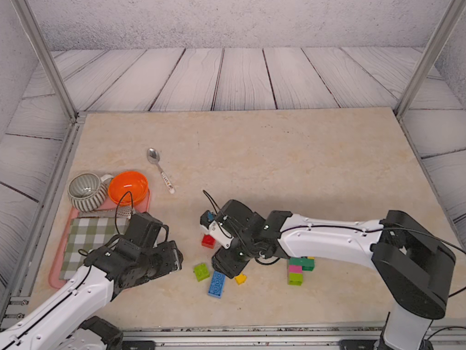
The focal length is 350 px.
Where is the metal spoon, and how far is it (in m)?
(153, 154), 1.095 m
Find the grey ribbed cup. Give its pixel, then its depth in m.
(87, 192), 1.018 m
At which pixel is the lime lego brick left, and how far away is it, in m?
(202, 272), 0.859 m
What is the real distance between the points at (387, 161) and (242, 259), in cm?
62.7
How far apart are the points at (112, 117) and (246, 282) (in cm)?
72.7
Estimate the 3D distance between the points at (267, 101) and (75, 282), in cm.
88.0
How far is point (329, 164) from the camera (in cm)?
109.3
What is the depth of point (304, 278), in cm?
86.5
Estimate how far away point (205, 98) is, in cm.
123.3
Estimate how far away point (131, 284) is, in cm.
63.0
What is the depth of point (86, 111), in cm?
127.6
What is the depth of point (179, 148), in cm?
113.2
